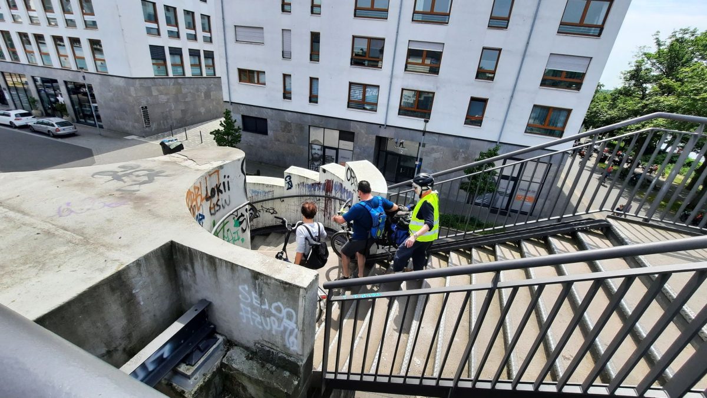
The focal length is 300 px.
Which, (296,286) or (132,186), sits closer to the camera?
(296,286)

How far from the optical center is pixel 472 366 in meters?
2.79

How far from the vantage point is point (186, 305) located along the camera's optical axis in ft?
10.5

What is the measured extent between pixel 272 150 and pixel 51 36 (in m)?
17.7

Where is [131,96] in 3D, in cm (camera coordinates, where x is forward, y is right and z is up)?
(1998, -1476, 678)

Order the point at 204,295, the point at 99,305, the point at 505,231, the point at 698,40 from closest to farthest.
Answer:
the point at 99,305, the point at 204,295, the point at 505,231, the point at 698,40

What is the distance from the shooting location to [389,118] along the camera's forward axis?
617 inches

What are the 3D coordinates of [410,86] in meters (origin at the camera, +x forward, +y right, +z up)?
(14.80, 2.83, 5.55)

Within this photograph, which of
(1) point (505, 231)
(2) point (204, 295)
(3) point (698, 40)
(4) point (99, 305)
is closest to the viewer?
(4) point (99, 305)

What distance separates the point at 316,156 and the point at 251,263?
15.7 metres

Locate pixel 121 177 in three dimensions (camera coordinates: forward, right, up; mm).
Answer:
(4715, -3649, 342)

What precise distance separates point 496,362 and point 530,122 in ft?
46.2

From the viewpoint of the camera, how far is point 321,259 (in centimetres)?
457

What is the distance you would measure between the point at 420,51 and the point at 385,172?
6.64m

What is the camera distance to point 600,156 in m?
4.15

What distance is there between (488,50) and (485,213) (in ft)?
25.8

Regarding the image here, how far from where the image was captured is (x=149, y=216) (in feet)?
11.5

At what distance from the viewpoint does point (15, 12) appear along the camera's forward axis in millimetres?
20891

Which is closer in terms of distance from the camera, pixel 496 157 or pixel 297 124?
pixel 496 157

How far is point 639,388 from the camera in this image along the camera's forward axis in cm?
206

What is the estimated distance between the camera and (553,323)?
2.88m

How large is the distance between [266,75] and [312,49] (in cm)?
307

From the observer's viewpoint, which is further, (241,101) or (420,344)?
(241,101)
